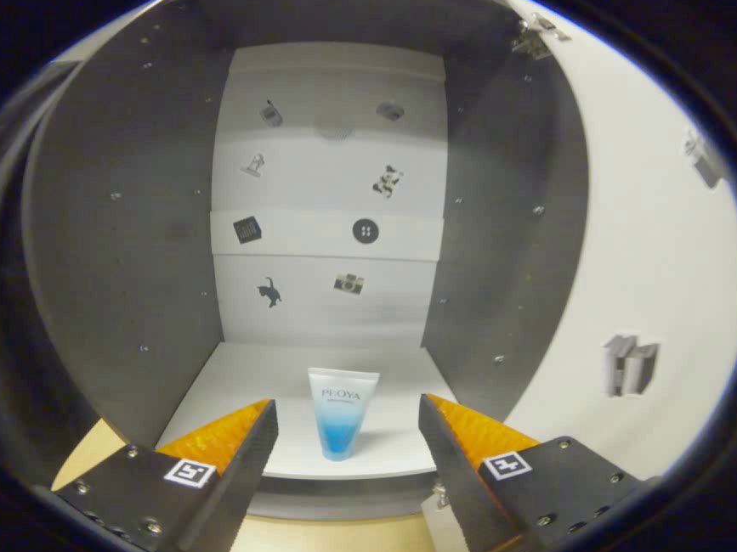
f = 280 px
depth of the spot at pixel 327,354
415 millimetres

Measure the straight-line distance from the spot at pixel 276,142 to the spot at pixel 524,358.
440 millimetres

How far away does the spot at pixel 161,346 sit from the point where this was shot?
233 millimetres

